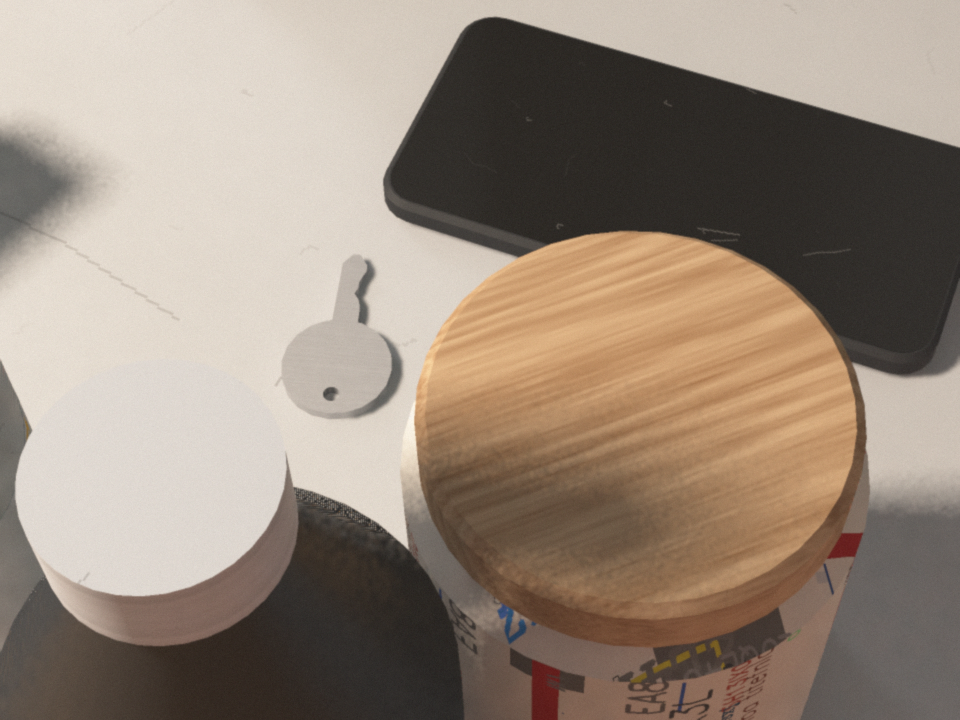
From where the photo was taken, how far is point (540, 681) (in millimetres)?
320

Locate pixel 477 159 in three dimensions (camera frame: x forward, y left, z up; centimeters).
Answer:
(47.5, 0.1, 5.1)

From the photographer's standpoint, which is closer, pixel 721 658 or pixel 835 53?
pixel 721 658

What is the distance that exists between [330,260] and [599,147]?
0.075 m

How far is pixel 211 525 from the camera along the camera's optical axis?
7.93 inches

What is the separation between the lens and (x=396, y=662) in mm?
241

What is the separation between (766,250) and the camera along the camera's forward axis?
45.8 centimetres

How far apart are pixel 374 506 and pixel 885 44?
19.5 cm

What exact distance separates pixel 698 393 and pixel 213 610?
13.3 centimetres

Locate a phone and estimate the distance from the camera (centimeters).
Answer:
[690, 168], 47.3 centimeters

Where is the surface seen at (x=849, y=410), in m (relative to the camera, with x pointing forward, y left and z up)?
(0.315, -0.063, -0.009)

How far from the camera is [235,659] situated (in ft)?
0.716

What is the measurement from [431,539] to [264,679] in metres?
0.103

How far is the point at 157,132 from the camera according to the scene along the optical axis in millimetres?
493

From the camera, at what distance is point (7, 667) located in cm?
24.9

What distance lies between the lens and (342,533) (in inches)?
9.59

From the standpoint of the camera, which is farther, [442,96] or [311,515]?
[442,96]

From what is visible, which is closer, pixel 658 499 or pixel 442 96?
pixel 658 499
